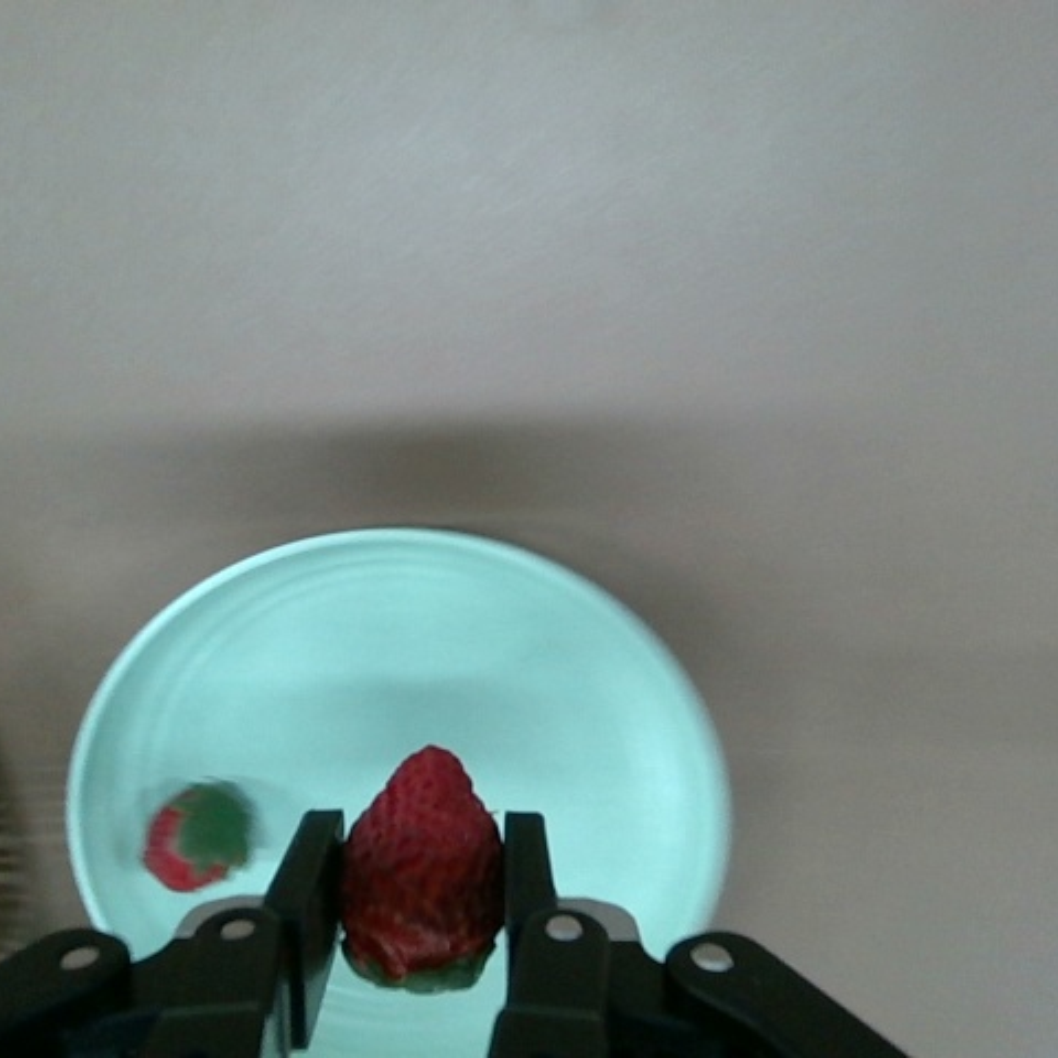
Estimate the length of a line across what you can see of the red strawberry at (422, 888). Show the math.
True size: about 4.1 cm
Opposite edges: (422, 750), (422, 992)
Apparent size = 992 - 750 = 242 px
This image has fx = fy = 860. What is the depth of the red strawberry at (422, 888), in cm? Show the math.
Depth = focal length * true size / apparent size = 860 * 4.1 / 242 = 14.6 cm
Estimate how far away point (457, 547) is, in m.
0.240
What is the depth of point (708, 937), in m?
0.111
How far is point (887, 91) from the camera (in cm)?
23.0
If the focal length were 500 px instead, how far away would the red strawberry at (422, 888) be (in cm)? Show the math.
Depth = focal length * true size / apparent size = 500 * 4.1 / 242 = 8.5 cm
